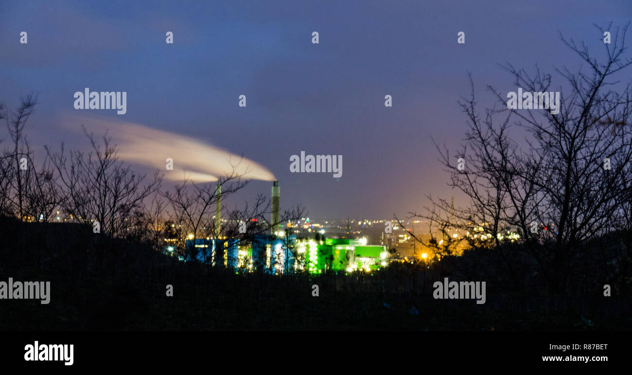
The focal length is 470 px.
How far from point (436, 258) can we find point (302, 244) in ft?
16.6

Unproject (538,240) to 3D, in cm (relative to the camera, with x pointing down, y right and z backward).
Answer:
(96, 407, -866)

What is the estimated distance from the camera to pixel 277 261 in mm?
12070

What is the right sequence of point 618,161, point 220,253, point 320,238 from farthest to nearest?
point 320,238 > point 220,253 > point 618,161

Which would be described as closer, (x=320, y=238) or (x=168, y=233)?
(x=168, y=233)

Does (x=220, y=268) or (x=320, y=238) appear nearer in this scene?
(x=220, y=268)

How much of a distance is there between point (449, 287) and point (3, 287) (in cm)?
720

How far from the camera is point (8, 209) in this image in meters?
10.0

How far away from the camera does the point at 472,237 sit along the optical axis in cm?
886

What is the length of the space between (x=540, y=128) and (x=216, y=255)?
692 cm

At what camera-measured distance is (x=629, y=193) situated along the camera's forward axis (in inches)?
320

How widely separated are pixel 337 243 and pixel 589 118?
4428 centimetres

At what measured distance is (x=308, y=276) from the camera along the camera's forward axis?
34.3ft

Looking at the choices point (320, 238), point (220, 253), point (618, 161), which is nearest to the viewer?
point (618, 161)

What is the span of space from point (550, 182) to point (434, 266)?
290cm

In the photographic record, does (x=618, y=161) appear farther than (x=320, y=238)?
No

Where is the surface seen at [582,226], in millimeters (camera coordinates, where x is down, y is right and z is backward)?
(689, 4667, -8289)

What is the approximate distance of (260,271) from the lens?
9750mm

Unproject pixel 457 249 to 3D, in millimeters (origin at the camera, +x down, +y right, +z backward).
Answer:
(1146, 2621, -8789)

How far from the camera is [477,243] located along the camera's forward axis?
884 centimetres

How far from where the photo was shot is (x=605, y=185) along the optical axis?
322 inches

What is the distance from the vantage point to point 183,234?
10.9 metres

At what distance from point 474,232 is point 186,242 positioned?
621 cm
